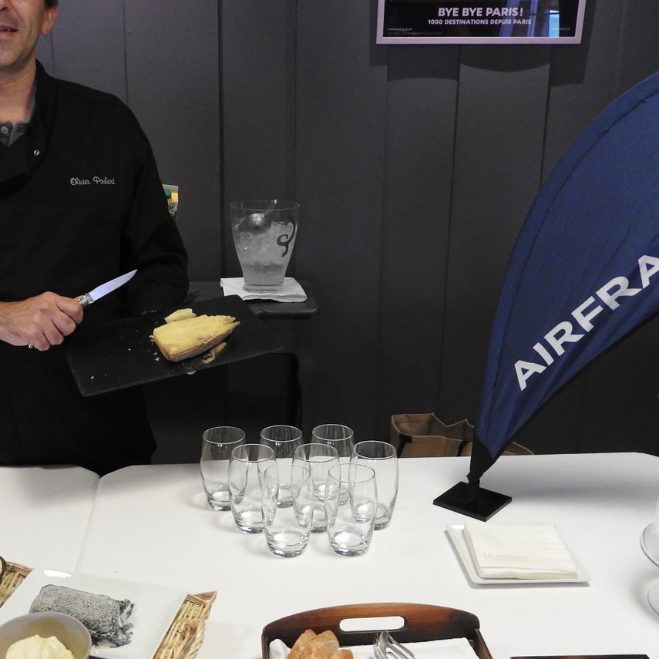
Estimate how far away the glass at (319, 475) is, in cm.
124.3
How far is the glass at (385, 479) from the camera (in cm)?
127.7
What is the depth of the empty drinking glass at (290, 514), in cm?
117.5
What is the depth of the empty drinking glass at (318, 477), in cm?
124.3
